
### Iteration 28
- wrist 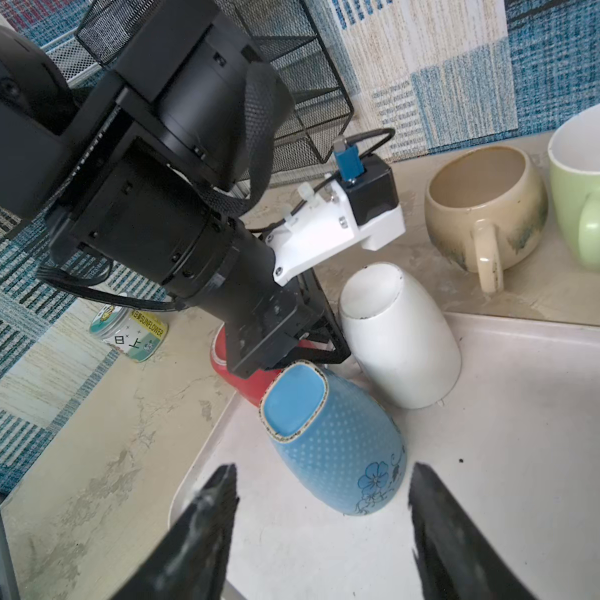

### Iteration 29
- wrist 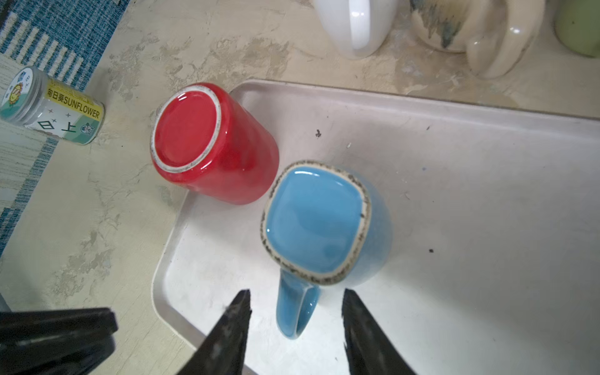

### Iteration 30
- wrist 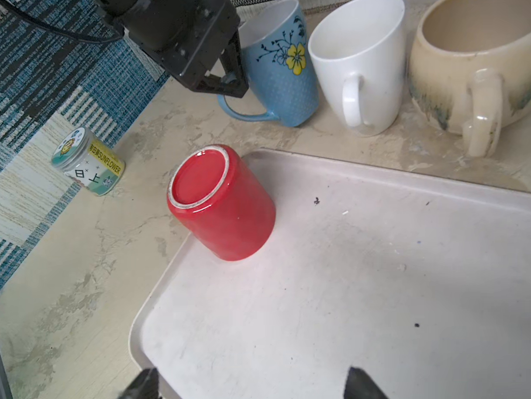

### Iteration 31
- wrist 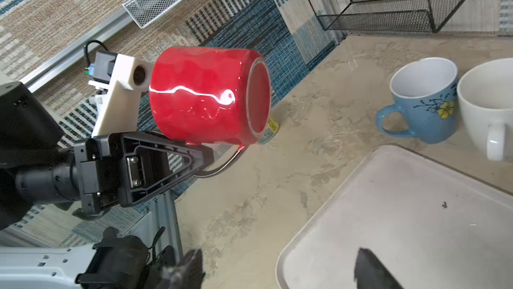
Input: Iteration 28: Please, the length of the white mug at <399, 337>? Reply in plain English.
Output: I make the white mug at <399, 337> about 121 mm.
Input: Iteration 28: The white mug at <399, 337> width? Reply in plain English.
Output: Approximately 72 mm.
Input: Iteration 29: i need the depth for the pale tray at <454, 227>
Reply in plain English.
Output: Maybe 166 mm.
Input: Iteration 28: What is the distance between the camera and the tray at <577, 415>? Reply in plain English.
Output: Estimated at 229 mm.
